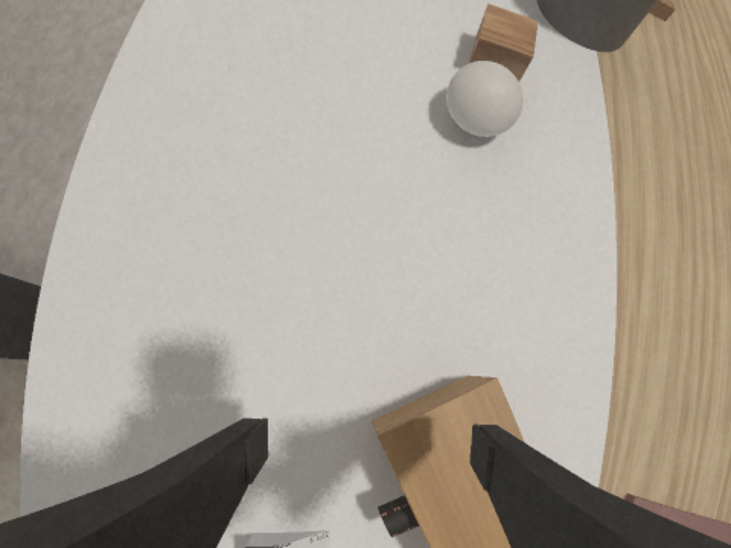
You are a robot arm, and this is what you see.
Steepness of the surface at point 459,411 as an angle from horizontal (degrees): 0°
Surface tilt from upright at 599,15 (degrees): 0°
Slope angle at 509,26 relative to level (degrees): 0°
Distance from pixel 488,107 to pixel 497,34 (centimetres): 5.7 cm
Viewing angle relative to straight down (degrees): 12°
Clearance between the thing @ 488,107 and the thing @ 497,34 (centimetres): 1.2 cm
